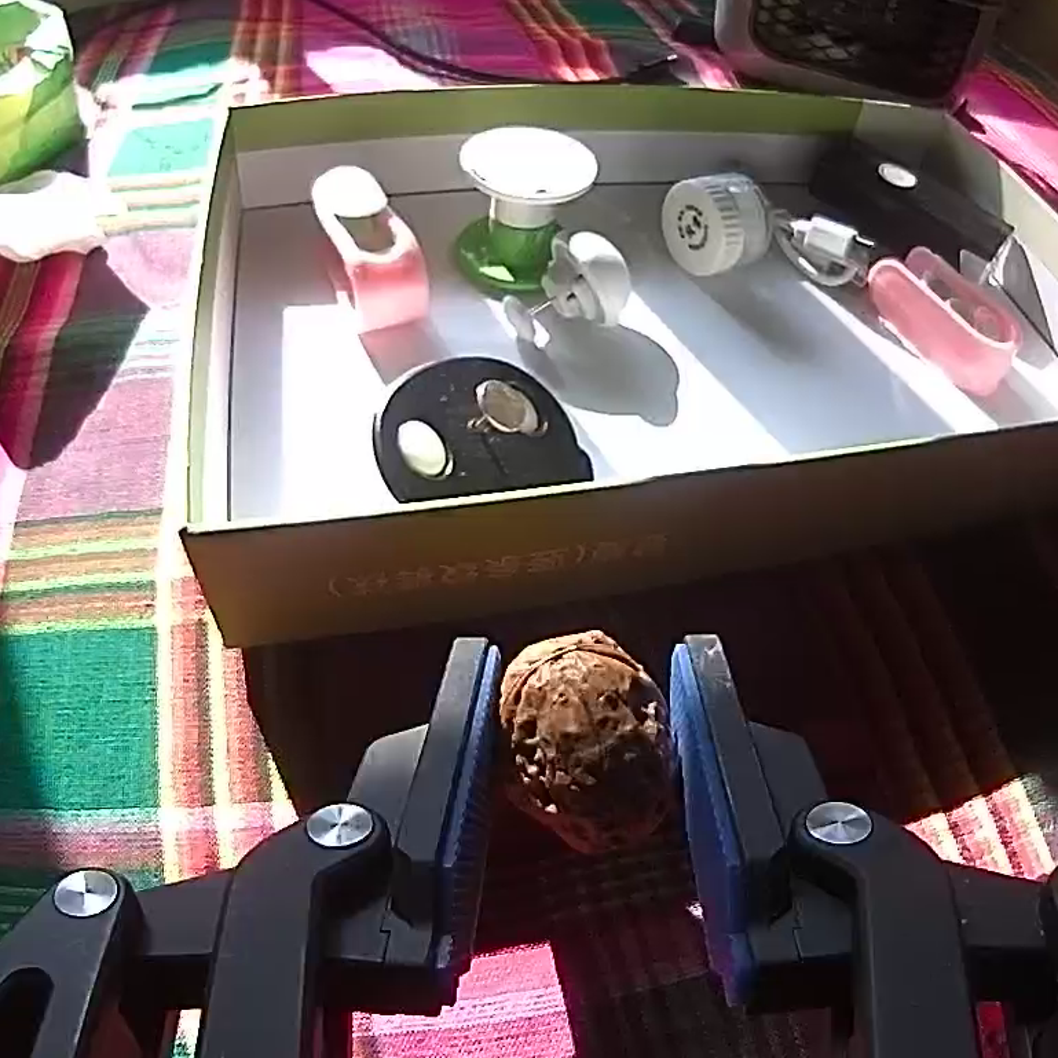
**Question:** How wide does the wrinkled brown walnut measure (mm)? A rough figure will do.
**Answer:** approx. 21 millimeters

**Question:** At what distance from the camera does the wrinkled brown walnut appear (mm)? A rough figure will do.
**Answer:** approx. 101 millimeters

